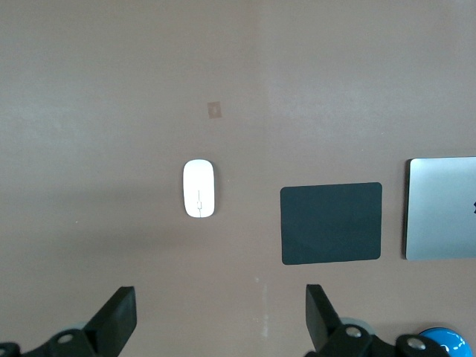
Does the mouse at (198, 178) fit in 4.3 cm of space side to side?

nope

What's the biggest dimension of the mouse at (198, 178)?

My estimate is 11 cm.

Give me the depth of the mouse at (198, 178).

The camera is 55 cm from the mouse at (198, 178).

